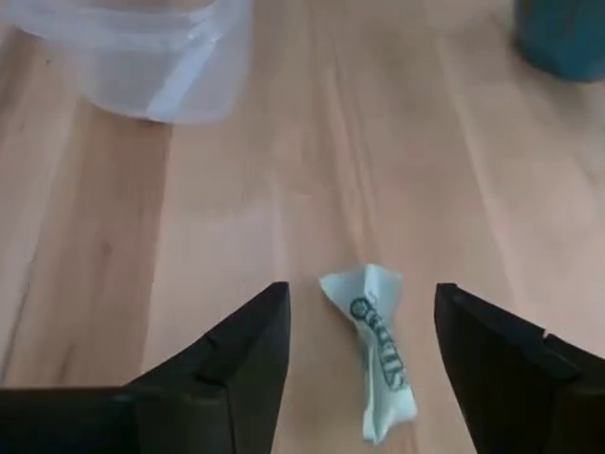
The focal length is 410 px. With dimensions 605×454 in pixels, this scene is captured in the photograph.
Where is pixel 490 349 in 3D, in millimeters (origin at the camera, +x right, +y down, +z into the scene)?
(35, 23, 75)

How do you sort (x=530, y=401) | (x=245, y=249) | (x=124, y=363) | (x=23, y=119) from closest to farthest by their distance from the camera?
1. (x=530, y=401)
2. (x=124, y=363)
3. (x=245, y=249)
4. (x=23, y=119)

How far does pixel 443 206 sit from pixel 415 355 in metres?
0.065

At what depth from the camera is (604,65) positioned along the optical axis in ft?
0.625

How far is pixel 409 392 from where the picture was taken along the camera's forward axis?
122 millimetres

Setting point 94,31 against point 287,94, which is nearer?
point 94,31

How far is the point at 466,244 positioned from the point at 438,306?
0.227 feet

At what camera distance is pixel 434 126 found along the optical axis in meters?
0.193

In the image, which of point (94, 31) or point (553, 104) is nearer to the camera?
point (94, 31)

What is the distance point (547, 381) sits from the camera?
5.8 centimetres

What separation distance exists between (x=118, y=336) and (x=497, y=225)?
0.493 ft

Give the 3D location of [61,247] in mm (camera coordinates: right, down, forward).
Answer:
(-89, 8, 158)

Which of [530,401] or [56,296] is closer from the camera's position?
[530,401]

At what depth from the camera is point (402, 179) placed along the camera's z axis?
0.581 ft

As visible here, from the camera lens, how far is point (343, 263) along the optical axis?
6.19 inches

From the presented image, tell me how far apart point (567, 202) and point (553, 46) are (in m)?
0.081

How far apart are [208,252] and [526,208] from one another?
133 millimetres

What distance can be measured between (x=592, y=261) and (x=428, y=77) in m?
0.117

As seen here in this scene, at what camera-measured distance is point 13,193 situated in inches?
6.68

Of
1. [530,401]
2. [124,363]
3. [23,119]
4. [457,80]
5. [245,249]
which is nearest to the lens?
[530,401]

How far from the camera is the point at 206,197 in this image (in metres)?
0.171

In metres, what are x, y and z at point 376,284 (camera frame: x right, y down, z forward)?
(0.027, 0.021, 0.147)

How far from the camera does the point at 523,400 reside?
0.213ft
